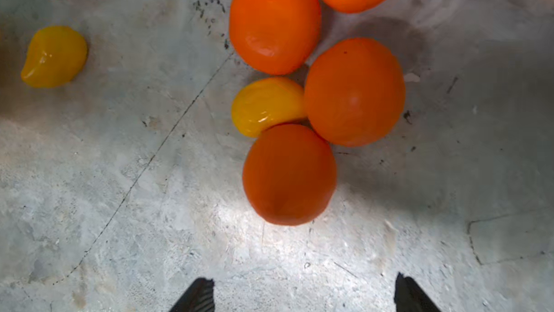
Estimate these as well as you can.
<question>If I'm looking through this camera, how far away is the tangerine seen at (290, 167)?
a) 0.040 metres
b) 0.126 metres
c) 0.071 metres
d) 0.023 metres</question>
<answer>b</answer>
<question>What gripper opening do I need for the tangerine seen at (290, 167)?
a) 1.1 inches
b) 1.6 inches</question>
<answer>b</answer>
